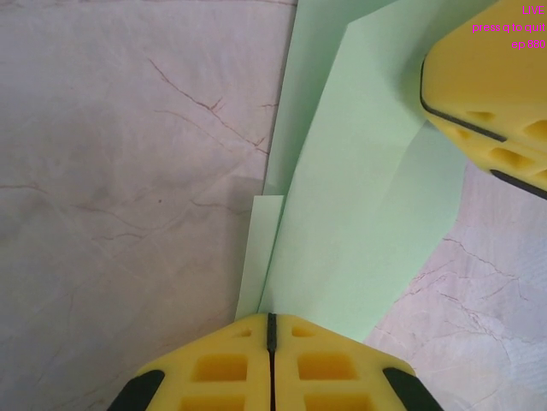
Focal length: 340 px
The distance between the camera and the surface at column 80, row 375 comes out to 0.070 metres.
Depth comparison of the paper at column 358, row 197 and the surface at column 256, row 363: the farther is the paper at column 358, row 197.
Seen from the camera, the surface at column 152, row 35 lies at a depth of 0.069 metres.
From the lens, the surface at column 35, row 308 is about 0.064 metres away.
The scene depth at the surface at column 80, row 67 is 0.062 metres.
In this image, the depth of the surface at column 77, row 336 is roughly 0.068 metres.
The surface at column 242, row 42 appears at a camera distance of 0.080 metres.
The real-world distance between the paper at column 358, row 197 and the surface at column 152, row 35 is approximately 0.072 metres.
